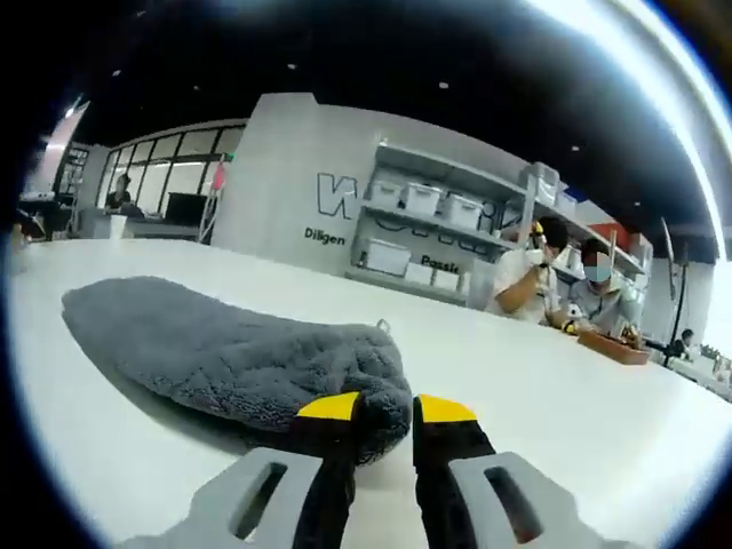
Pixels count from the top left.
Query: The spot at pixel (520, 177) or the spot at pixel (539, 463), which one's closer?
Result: spot at pixel (539, 463)
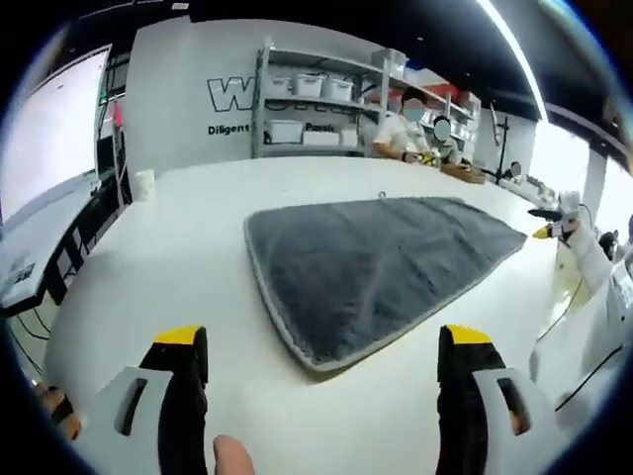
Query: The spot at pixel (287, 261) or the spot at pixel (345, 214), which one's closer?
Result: spot at pixel (287, 261)
